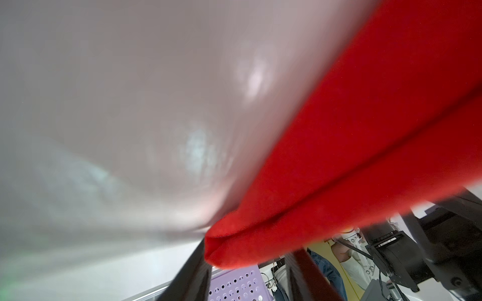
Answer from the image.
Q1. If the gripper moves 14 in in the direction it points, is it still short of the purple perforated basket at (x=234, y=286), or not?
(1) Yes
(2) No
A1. 2

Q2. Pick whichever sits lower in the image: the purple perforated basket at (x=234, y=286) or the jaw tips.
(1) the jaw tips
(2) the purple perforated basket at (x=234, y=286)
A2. 2

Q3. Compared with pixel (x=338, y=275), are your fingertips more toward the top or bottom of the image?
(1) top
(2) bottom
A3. 1

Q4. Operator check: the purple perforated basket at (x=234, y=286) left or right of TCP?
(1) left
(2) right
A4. 1

